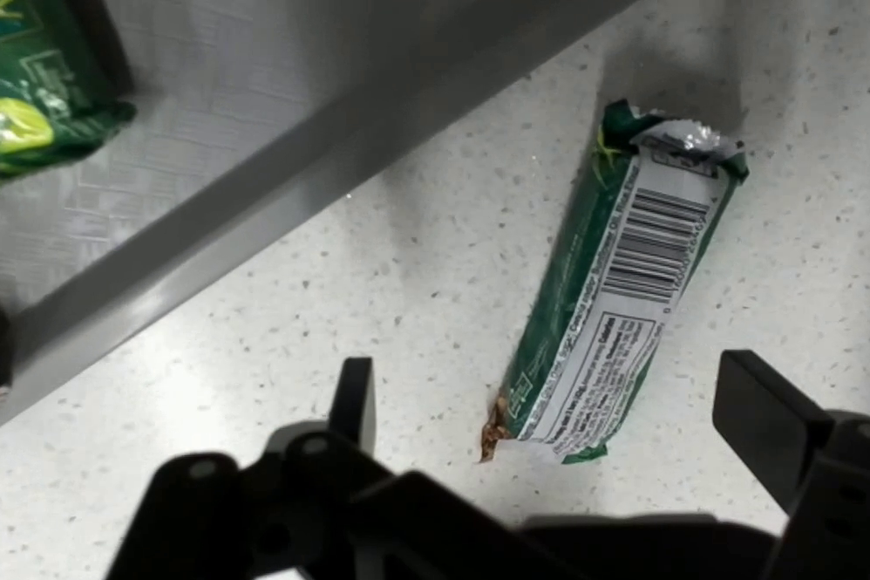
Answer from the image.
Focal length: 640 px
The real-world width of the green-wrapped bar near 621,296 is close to 4.0 cm.
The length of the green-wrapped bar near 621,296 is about 11.0 cm.
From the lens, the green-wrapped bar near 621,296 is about 19.0 cm away.
